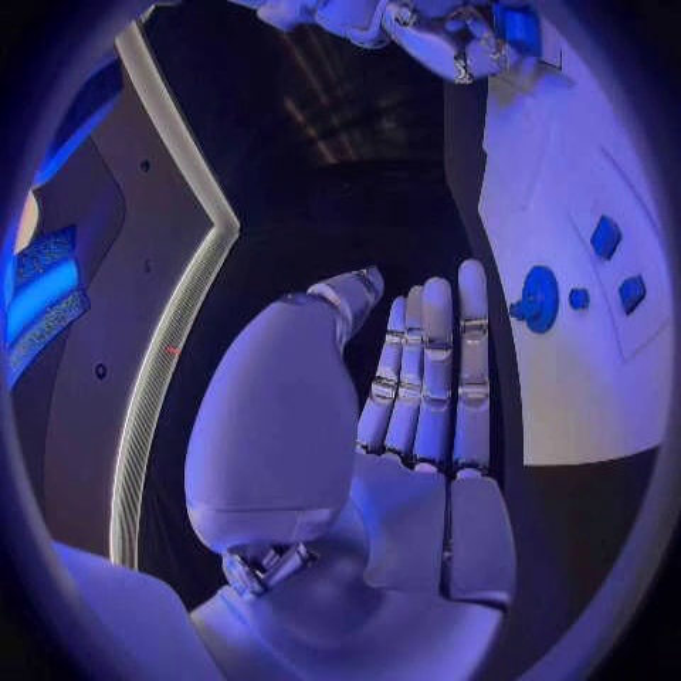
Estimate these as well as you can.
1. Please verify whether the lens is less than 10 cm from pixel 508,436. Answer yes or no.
No
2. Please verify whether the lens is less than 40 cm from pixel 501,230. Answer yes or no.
Yes
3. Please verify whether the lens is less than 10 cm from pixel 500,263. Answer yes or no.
No
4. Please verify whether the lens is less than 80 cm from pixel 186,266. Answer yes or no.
No
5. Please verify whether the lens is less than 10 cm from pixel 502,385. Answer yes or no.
No
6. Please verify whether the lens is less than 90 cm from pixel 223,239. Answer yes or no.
No
